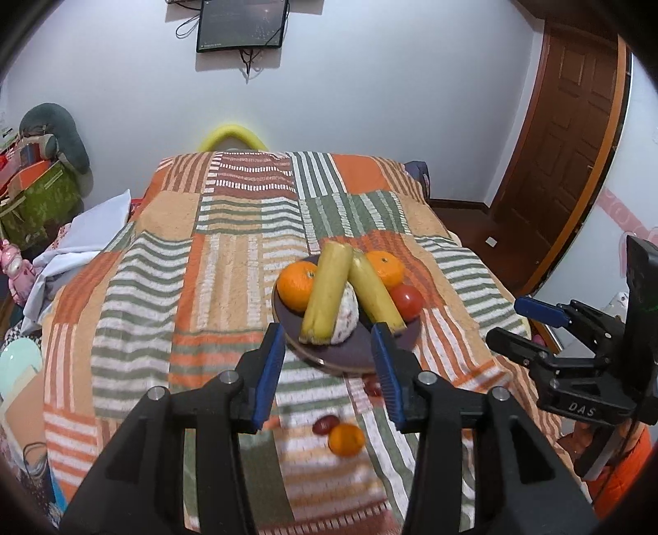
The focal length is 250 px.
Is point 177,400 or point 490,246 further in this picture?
point 490,246

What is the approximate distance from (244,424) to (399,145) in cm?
164.4

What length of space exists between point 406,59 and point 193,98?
1147 millimetres

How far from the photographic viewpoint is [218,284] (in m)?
0.316

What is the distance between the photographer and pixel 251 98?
3.311 ft

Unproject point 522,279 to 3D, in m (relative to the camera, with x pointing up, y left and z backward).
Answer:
(-0.099, -1.352, -1.403)

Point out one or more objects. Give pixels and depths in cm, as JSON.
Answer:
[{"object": "plate", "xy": [349, 358], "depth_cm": 26.0}]

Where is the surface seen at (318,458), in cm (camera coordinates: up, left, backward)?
(-17.9, 1.0, -18.5)

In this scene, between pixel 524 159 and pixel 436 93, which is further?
pixel 524 159

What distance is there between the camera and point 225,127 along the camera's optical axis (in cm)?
105.1

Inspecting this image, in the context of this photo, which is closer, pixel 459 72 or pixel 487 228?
pixel 459 72

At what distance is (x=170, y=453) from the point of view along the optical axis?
1.79 inches

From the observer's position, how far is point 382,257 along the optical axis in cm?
33.3

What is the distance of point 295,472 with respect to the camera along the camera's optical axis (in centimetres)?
17.1

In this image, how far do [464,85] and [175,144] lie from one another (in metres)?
1.782

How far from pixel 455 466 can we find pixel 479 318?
0.368 meters

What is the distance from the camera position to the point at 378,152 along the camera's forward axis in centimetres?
142.5

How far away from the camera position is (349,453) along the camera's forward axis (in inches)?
7.06
